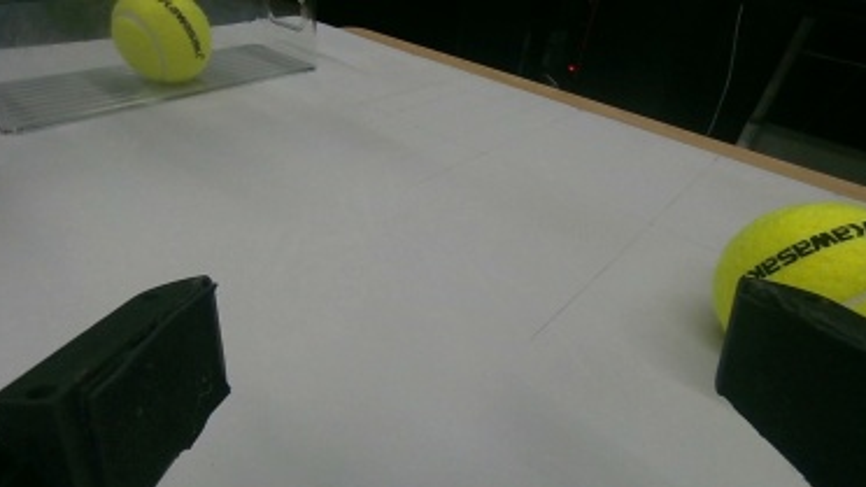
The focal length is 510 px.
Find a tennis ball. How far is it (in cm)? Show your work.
Position in the image: (159, 29)
Edge pixels: (115, 41), (210, 41)
Size in pixels = 210 - 115 = 95 px
Real size ~ 6.3 cm
Distance from the camera = focal length * real size / size in pixels = 510 * 6.3 / 95 = 33.8 cm
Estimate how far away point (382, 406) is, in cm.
17.3
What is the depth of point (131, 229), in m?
0.239
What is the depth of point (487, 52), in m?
1.486
